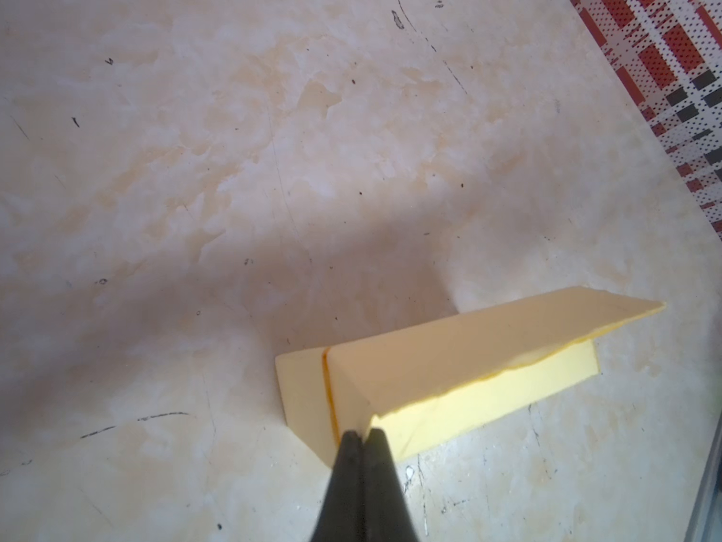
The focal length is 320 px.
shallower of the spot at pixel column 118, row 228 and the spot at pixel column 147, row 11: the spot at pixel column 118, row 228
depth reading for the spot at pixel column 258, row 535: 182 millimetres
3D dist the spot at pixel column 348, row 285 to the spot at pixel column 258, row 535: 147 millimetres
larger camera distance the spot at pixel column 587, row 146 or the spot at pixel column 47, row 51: the spot at pixel column 587, row 146
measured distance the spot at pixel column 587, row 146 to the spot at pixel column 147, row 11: 486 millimetres
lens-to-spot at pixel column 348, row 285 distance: 239 millimetres
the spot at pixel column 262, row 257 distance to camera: 220 millimetres
